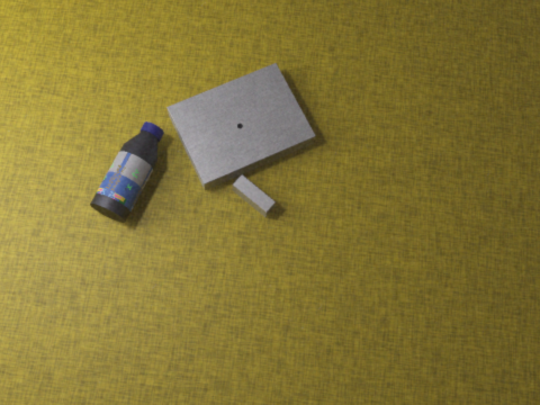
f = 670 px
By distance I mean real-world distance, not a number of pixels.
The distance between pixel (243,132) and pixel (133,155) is 15.2 centimetres.
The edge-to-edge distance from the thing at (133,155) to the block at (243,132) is 1.9 centimetres.
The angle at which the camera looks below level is 72 degrees.
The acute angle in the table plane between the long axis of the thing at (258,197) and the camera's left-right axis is 40 degrees.
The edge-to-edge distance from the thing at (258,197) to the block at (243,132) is 0.8 centimetres.
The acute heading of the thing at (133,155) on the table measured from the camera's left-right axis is 66 degrees.
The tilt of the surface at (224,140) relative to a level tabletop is 0 degrees.
